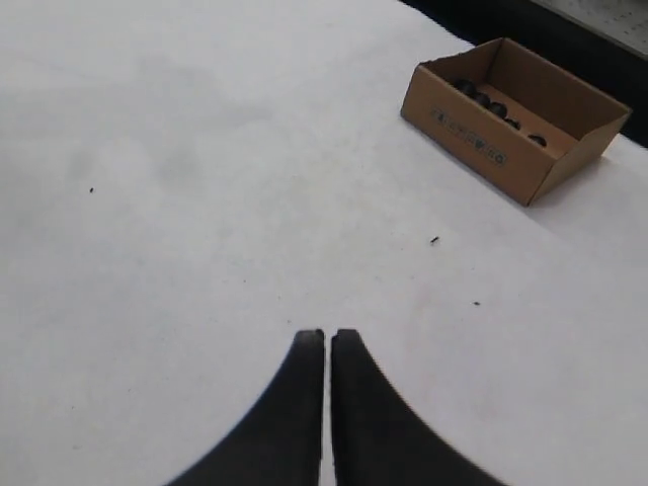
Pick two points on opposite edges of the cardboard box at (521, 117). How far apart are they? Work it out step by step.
Actual size ≈ 16.2 cm
Endpoints: (439, 59), (587, 164)
Size in the image = √((587 − 439)² + (164 − 59)²) = 181 px
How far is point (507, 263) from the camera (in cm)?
35.3
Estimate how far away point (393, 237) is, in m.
0.349
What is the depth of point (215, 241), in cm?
31.7
